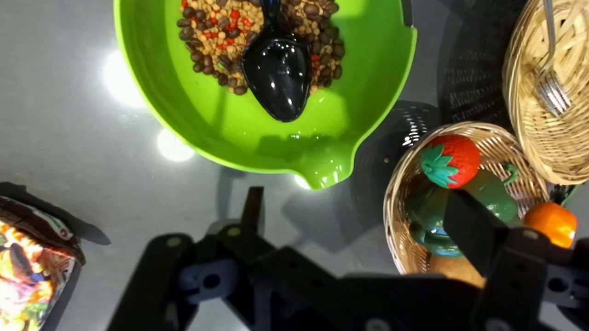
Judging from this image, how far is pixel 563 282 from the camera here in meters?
0.11

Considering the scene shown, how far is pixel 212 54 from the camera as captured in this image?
10.95 inches

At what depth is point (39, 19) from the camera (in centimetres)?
26.0

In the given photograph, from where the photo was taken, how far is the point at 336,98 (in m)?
0.29

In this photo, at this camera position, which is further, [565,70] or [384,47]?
[565,70]

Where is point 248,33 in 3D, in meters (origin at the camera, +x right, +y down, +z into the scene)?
(-0.038, -0.110, 0.280)

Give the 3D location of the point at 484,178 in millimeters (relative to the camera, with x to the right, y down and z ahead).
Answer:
(163, 11, 291)

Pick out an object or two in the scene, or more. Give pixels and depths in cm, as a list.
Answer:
- counter [137,202]: 30.6 cm
- green bowl [206,122]: 26.5 cm

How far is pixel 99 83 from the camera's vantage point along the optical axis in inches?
10.88

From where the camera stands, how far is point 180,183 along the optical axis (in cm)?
30.8

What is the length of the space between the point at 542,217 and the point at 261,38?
0.29m

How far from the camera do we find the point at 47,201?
0.959 ft

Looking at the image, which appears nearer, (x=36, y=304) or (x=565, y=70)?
(x=36, y=304)

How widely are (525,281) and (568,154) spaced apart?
324mm

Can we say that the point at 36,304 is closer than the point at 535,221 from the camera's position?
Yes

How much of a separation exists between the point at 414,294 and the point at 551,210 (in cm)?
29.4

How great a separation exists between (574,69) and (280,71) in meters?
0.31

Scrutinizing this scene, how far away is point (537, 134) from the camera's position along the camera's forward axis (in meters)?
0.35
